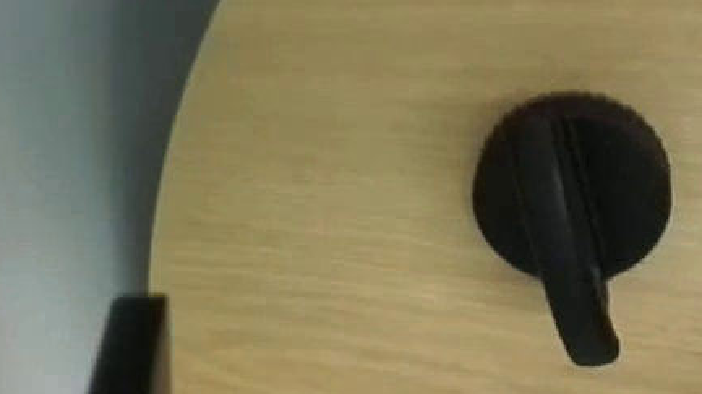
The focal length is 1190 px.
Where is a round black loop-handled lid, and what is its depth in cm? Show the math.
Position in the image: (573, 167)
Opposite edges: (474, 188), (649, 252)
Size in the image = √((649 - 474)² + (252 - 188)²) = 186 px
Physical size ≈ 6.5 cm
Depth = focal length × physical size / size in the image = 1190 × 6.5 / 186 = 41.6 cm
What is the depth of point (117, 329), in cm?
14.6
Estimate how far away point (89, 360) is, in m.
0.555
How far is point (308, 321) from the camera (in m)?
0.497
